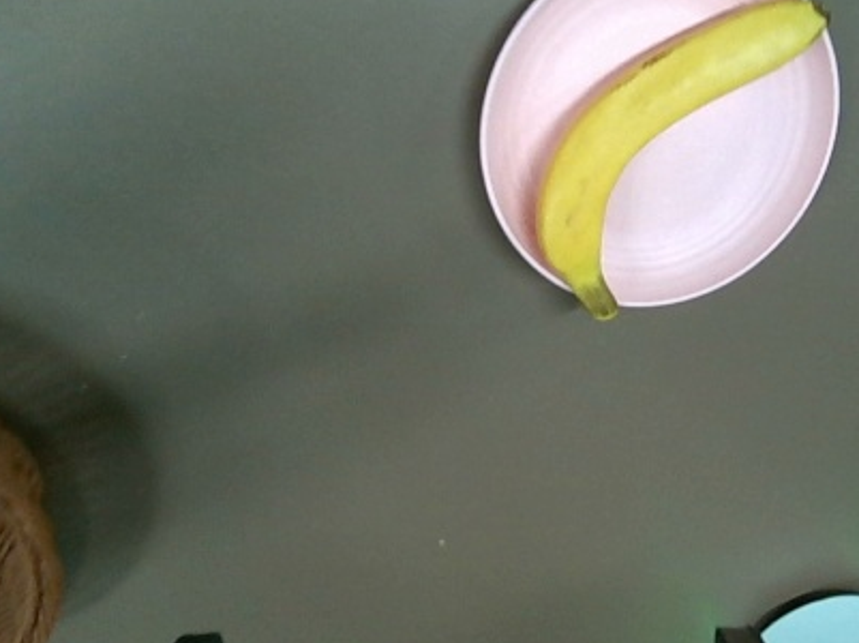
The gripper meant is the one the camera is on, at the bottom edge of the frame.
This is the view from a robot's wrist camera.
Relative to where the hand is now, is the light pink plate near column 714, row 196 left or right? Right
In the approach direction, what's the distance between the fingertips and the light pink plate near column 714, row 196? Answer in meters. Approx. 0.326 m
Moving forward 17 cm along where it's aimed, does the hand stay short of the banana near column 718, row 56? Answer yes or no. Yes
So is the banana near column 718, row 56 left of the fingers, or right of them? Right
